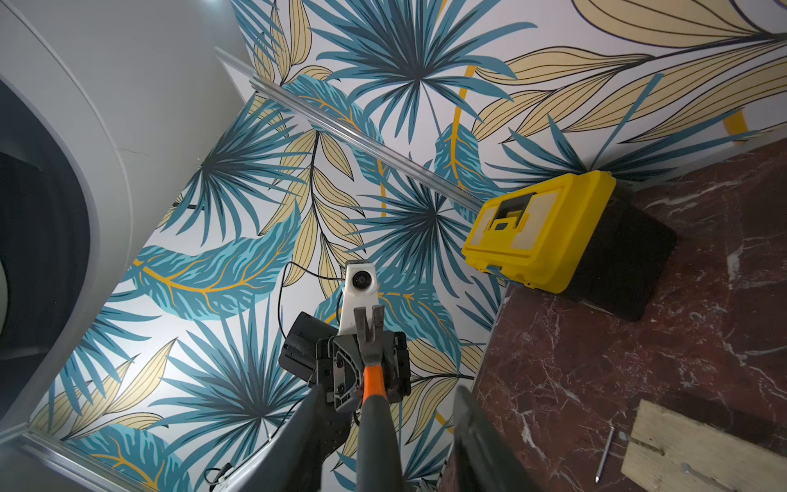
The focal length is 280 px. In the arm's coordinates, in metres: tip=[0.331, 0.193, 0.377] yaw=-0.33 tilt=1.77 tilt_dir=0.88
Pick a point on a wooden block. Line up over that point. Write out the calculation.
Wooden block: at (646, 467)
Spot straight below the gripper: below the picture
Offset right in the picture ≈ -0.019 m
Offset up in the picture ≈ 0.185 m
Picture right, in the arm's axes = (cos(yaw), sin(yaw)) = (cos(-0.33), sin(-0.33)) = (0.946, -0.324)
Picture up, in the arm's axes = (-sin(yaw), cos(yaw)) = (0.324, 0.946)
Move = offset right * picture right + offset up * picture up = -0.019 * (0.946, -0.324) + 0.185 * (0.324, 0.946) = (0.042, 0.181) m
Target = tip + move = (0.331, 0.193) + (0.042, 0.181) = (0.373, 0.374) m
Distance to move = sqrt(0.042^2 + 0.181^2) = 0.186 m
Lined up before the move (within 0.02 m)? 0.186 >= 0.02, so no
